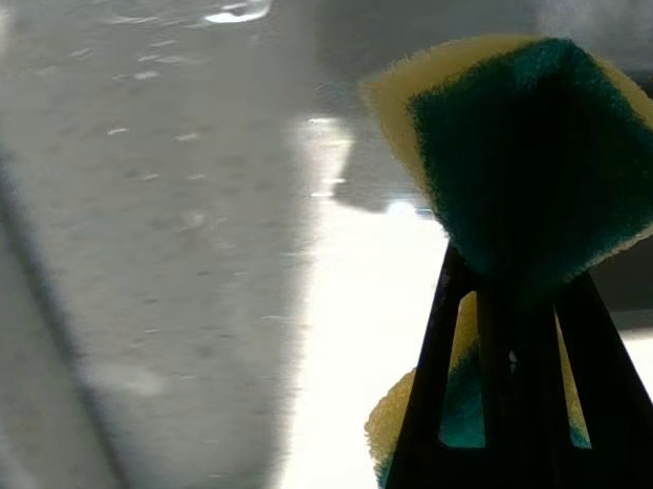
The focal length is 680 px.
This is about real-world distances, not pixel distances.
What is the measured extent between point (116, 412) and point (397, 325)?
0.108 m

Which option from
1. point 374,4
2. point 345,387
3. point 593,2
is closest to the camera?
point 374,4

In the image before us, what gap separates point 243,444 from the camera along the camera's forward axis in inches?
10.80

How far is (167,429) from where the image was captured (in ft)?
0.882

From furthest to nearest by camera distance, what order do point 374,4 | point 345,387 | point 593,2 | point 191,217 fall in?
point 593,2 → point 345,387 → point 191,217 → point 374,4

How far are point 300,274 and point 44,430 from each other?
99 mm

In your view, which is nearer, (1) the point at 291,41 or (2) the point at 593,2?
(1) the point at 291,41

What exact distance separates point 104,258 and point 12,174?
0.035 meters

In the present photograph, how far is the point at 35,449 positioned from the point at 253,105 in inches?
5.25

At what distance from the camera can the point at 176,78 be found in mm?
196

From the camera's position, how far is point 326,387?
0.260 m

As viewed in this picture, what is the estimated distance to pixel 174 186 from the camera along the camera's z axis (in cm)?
21.3

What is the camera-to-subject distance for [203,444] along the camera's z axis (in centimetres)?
27.4

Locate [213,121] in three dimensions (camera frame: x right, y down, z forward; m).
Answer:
(-0.031, -0.035, 0.203)

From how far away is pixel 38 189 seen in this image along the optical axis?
8.41 inches

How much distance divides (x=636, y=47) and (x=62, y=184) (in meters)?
0.343

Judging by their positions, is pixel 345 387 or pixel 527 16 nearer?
pixel 527 16

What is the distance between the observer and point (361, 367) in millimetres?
254

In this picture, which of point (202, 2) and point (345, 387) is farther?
point (345, 387)

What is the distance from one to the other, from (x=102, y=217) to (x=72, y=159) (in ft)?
0.064

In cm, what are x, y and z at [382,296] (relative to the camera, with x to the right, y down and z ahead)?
(2.0, 1.8, 23.7)

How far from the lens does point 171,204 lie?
0.217 metres

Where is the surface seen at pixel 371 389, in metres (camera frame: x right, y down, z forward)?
(0.018, 0.055, 0.260)
